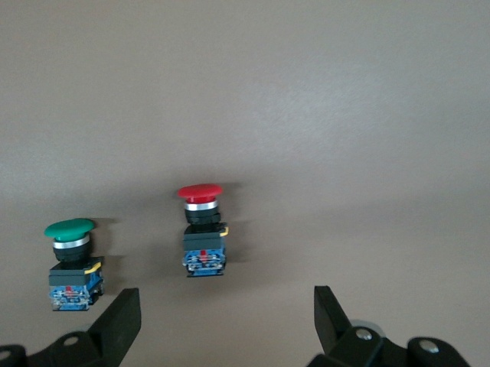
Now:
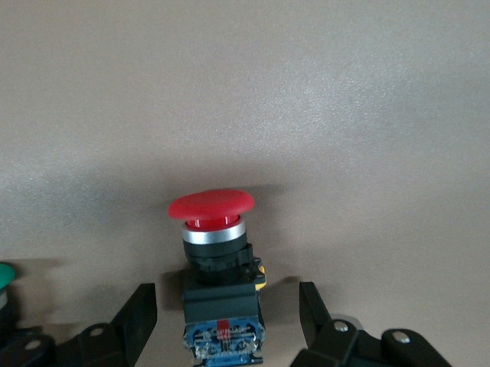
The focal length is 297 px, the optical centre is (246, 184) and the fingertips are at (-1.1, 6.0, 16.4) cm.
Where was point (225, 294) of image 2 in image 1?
[205, 237]
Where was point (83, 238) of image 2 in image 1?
[129, 208]
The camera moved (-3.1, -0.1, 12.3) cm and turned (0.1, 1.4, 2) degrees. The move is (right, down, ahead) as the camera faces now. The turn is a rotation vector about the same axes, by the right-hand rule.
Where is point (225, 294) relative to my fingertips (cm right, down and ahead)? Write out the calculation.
Match in image 1: (205, 237)
Lens distortion: small
Without the rotation = (205, 237) rotated by (-0.1, -1.4, -2) degrees = (199, 239)
Disparity in y = 239 - 294 = -55 px
Pixels from centre = 239 - 184 = 55 px
Depth = (focal length * move down - pixels from centre * move ahead) / disparity = (297 * (-0.1) - 55 * 12.3) / (-55) = (-29.7 - 676.5) / (-55) = -706.2 / (-55) = 12.8 cm
Right of the camera = (x - centre x) * depth / focal length = (225 - 246) * 12.8 / 297 = -0.9 cm
Down from the camera = (y - centre y) * depth / focal length = (294 - 184) * 12.8 / 297 = 4.7 cm
Offset = (right, down, depth) - fingertips = (-0.9, 4.7, 12.8) - (-1.1, 6.0, 16.4) = (0.2, -1.3, -3.6) cm
Between the fingers? maybe
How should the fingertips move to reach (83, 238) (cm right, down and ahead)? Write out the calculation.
Match in image 1: (129, 208)
Lens distortion: small
Without the rotation = (129, 208) rotated by (-0.1, -1.4, -2) degrees = (121, 213)
Disparity in x = 121 - 83 = 38 px
Pixels from centre = 121 - 246 = -125 px
Depth = (focal length * move right - pixels from centre * move ahead) / disparity = (297 * (-3.1) - (-125) * 12.3) / 38 = (-920.7 - (-1537.5)) / 38 = 616.8 / 38 = 16.2 cm
Right of the camera ≈ -9.0 cm
Down from the camera ≈ 3.0 cm
Offset = (right, down, depth) - fingertips = (-9.0, 3.0, 16.2) - (-1.1, 6.0, 16.4) = (-7.9, -3.0, -0.2) cm
Between the fingers? no
